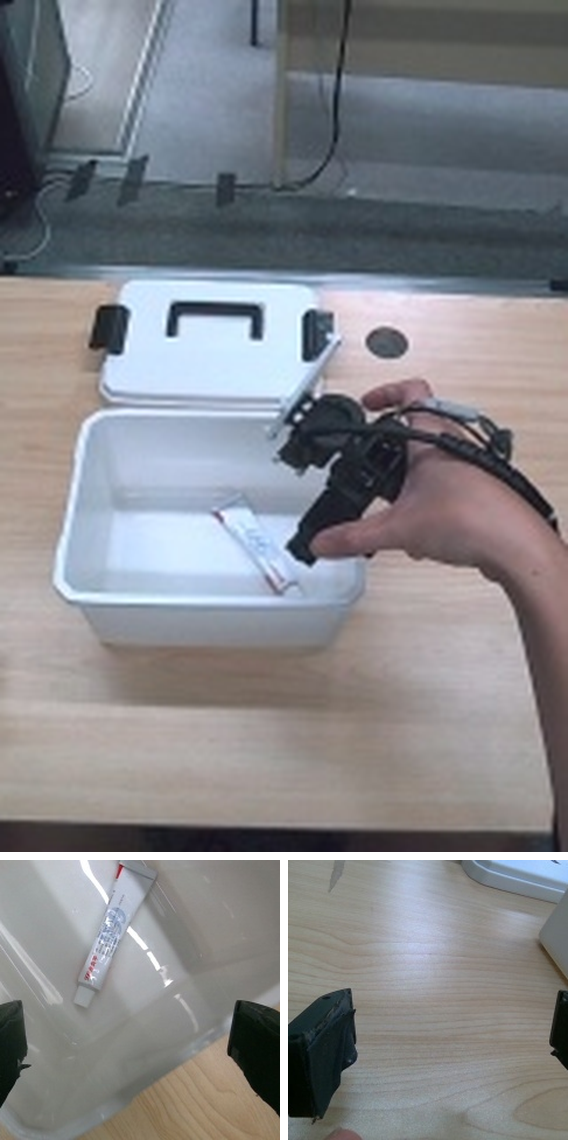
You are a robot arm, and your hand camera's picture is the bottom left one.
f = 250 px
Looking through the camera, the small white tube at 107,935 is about 22.4 centimetres away.
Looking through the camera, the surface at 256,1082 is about 8.5 centimetres away.
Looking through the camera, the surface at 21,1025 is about 8.3 centimetres away.
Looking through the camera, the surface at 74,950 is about 22.4 centimetres away.
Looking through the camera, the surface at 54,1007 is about 22.4 centimetres away.
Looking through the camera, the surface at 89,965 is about 22.3 centimetres away.
